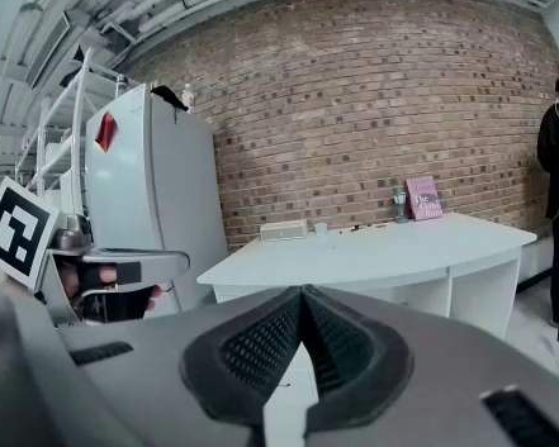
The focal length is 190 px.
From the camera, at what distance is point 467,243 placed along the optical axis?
0.481 metres

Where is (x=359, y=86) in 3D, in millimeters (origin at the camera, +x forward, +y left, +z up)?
(890, -463, 804)

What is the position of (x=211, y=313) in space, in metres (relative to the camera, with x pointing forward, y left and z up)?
(0.086, 0.032, -0.042)

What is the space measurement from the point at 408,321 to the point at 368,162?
1086 mm

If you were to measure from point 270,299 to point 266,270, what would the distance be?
1.949ft

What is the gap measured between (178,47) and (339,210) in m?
1.847

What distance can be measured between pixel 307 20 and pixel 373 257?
4.957 feet

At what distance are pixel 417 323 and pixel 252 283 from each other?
0.575 meters

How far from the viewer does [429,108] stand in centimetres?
80.6

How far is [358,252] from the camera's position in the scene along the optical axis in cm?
68.0

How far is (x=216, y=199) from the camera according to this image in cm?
115.2

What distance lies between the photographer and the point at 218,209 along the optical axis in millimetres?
1176

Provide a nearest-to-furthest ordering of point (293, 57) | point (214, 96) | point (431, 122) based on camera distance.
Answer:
point (431, 122) < point (293, 57) < point (214, 96)

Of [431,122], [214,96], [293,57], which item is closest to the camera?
[431,122]

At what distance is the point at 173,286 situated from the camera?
2.521ft

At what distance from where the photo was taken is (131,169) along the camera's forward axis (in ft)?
2.182

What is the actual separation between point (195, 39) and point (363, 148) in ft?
5.173

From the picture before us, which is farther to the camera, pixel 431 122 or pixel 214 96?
pixel 214 96

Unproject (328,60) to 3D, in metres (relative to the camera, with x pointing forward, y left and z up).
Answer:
(0.894, -0.287, 1.003)

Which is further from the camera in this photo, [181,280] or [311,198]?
[311,198]

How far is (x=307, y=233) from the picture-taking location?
42.57 inches

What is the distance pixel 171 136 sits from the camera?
2.578ft
